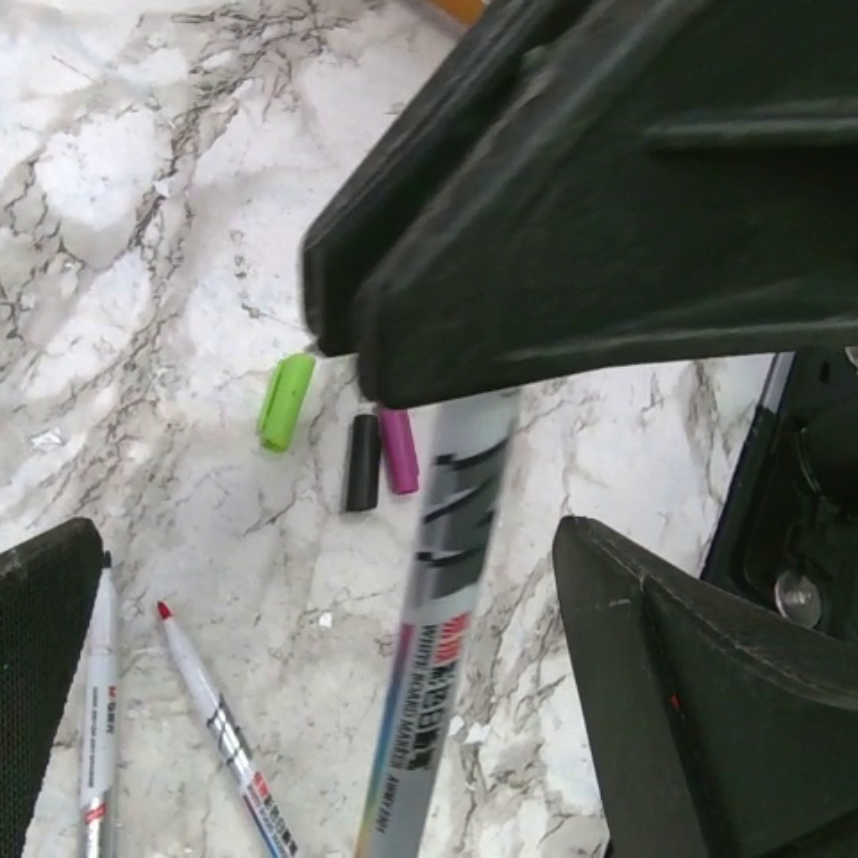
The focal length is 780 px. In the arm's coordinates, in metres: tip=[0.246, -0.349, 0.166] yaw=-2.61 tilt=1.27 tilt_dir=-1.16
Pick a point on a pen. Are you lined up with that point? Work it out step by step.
Pen: pixel (213, 710)
Spot straight below the gripper: (326, 535)
Error right in the picture ≈ 0.011 m (as if seen from straight overhead; perspective puts the point's pixel left of the landing spot)
Error up in the picture ≈ -0.027 m
Picture right, in the arm's axes = (cos(yaw), sin(yaw)) = (cos(-2.61), sin(-2.61)) = (-0.862, -0.507)
Picture up, in the arm's axes = (-sin(yaw), cos(yaw)) = (0.507, -0.862)
Move = error right × picture right + error up × picture up = 0.011 × (-0.862, -0.507) + (-0.027) × (0.507, -0.862) = (-0.023, 0.018) m
Target = tip + move = (0.246, -0.349) + (-0.023, 0.018) = (0.223, -0.331) m
Distance to move = √((-0.023)² + 0.018²) = 0.029 m
Lined up (within 0.02 m)? 0.029 ≥ 0.02, so no
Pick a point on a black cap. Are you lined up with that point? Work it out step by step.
Black cap: pixel (365, 445)
Spot straight below the gripper: (326, 535)
Error right in the picture ≈ 0.066 m
Error up in the picture ≈ 0.077 m
Picture right, in the arm's axes = (cos(yaw), sin(yaw)) = (cos(-2.61), sin(-2.61)) = (-0.862, -0.507)
Picture up, in the arm's axes = (-sin(yaw), cos(yaw)) = (0.507, -0.862)
Move = error right × picture right + error up × picture up = 0.066 × (-0.862, -0.507) + 0.077 × (0.507, -0.862) = (-0.018, -0.100) m
Target = tip + move = (0.246, -0.349) + (-0.018, -0.100) = (0.228, -0.449) m
Distance to move = √((-0.018)² + (-0.100)²) = 0.102 m
Lined up (within 0.02 m)? 0.102 ≥ 0.02, so no
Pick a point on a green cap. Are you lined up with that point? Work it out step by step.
Green cap: pixel (297, 367)
Spot straight below the gripper: (326, 535)
Error right in the picture ≈ 0.035 m (as if seen from straight overhead; perspective puts the point's pixel left of the landing spot)
Error up in the picture ≈ 0.106 m
Picture right, in the arm's axes = (cos(yaw), sin(yaw)) = (cos(-2.61), sin(-2.61)) = (-0.862, -0.507)
Picture up, in the arm's axes = (-sin(yaw), cos(yaw)) = (0.507, -0.862)
Move = error right × picture right + error up × picture up = 0.035 × (-0.862, -0.507) + 0.106 × (0.507, -0.862) = (0.024, -0.109) m
Target = tip + move = (0.246, -0.349) + (0.024, -0.109) = (0.270, -0.458) m
Distance to move = √(0.024² + (-0.109)²) = 0.112 m
Lined up (within 0.02 m)? 0.112 ≥ 0.02, so no
